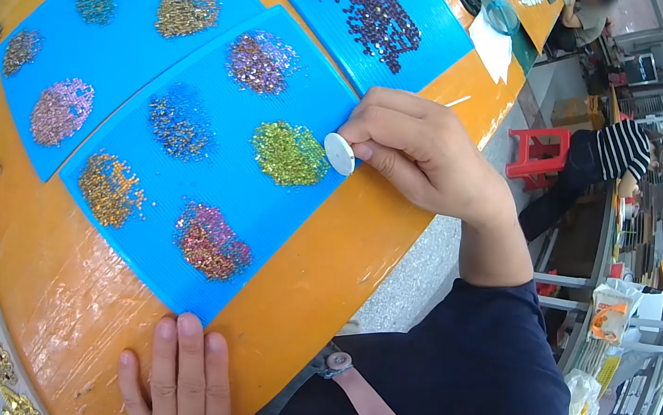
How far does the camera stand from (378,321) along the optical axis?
1184 millimetres

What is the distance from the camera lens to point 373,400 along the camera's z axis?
194mm

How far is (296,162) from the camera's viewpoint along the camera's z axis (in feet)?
0.622

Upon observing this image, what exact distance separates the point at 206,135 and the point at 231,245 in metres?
0.069

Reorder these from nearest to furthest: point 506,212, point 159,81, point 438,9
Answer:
point 159,81 < point 506,212 < point 438,9

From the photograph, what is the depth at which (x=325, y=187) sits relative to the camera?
202mm

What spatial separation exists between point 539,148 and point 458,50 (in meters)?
1.974

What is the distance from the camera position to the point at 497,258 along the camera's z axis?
26.4 cm

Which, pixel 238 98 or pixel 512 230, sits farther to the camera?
pixel 512 230

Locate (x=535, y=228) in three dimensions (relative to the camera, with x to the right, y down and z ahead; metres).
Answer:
(1.493, 0.171, 1.731)

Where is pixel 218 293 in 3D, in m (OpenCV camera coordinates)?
(-0.072, 0.055, 0.167)

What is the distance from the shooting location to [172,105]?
151mm

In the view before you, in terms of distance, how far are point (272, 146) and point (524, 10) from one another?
676 mm

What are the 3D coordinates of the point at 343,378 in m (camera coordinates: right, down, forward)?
(0.009, 0.150, 0.222)

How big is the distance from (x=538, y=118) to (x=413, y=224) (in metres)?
2.596

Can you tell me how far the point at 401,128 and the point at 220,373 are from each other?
0.195 m

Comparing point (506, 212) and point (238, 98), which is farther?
point (506, 212)

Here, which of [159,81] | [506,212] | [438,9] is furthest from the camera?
[438,9]

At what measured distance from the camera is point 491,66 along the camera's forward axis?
1.017 ft

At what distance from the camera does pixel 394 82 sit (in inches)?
9.02

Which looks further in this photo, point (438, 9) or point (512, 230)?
point (438, 9)

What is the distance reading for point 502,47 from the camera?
1.108ft

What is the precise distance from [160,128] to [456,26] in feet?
1.069
